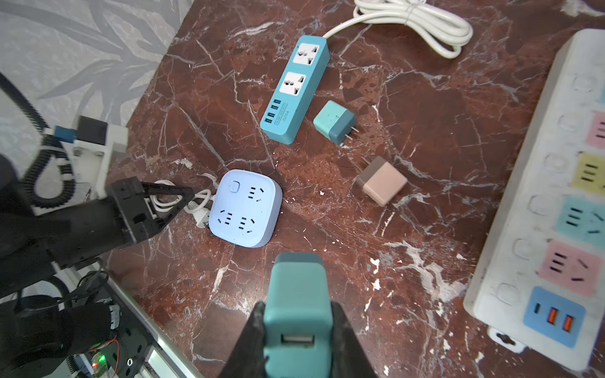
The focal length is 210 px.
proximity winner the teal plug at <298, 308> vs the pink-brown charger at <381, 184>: the teal plug
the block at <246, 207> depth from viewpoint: 30.3 cm
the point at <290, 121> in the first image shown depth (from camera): 31.2 cm
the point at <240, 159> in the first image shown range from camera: 36.4 cm
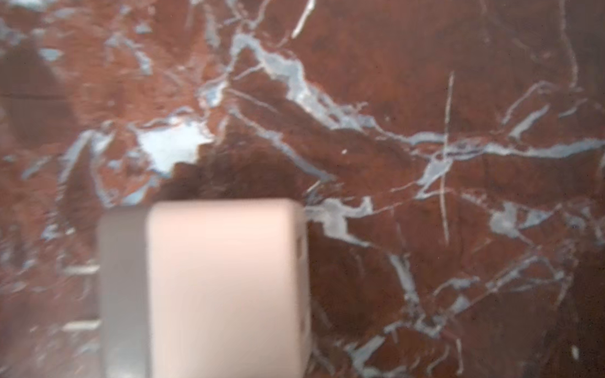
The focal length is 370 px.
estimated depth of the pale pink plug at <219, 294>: 8.1 cm
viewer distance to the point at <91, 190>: 11.7 cm
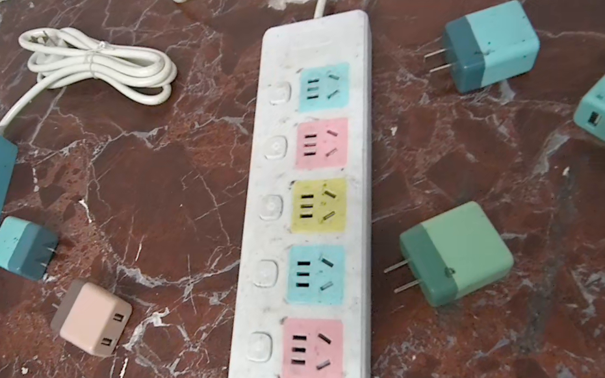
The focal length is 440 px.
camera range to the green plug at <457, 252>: 25.6 cm
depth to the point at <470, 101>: 32.5 cm
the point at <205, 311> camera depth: 30.1 cm
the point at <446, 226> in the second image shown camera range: 10.1 cm
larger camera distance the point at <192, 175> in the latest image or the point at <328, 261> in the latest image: the point at <192, 175> in the latest image
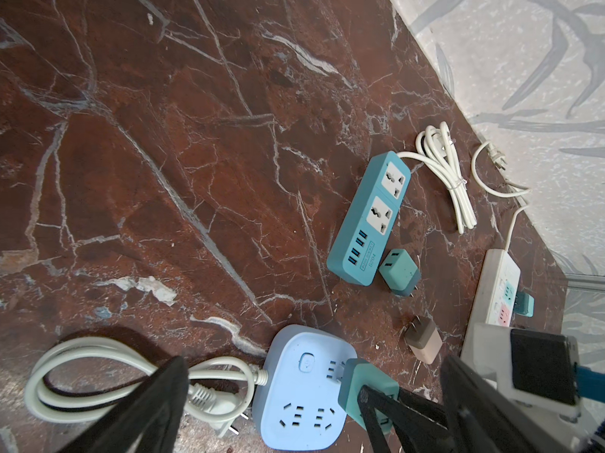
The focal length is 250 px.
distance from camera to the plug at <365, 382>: 22.4 cm
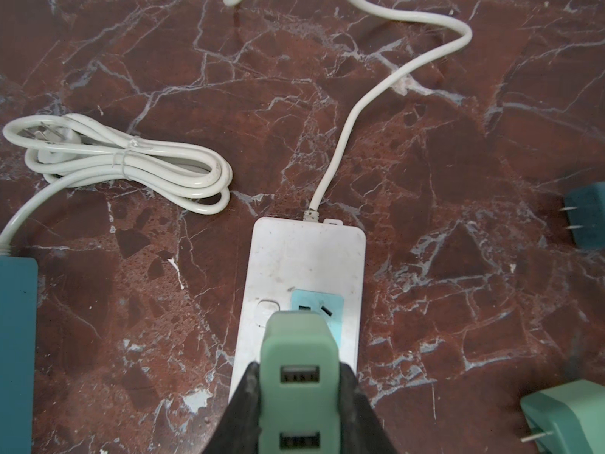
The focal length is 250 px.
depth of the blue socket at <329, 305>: 16.7 cm
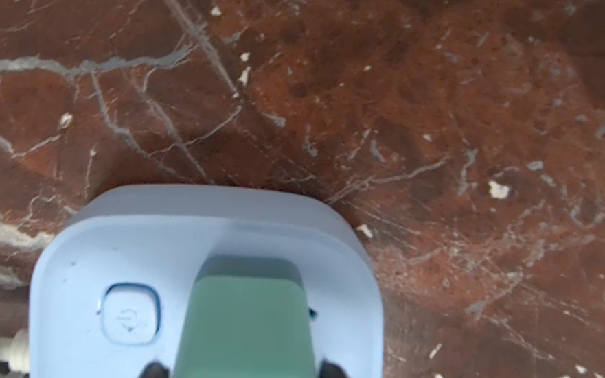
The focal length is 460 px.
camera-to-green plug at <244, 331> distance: 9.3 cm
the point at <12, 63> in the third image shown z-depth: 47.8 cm
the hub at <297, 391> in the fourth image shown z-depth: 24.2 cm
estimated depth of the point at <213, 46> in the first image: 45.5 cm
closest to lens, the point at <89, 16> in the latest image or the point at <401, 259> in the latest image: the point at <89, 16> in the latest image
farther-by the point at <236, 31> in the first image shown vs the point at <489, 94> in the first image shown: 17.8 cm
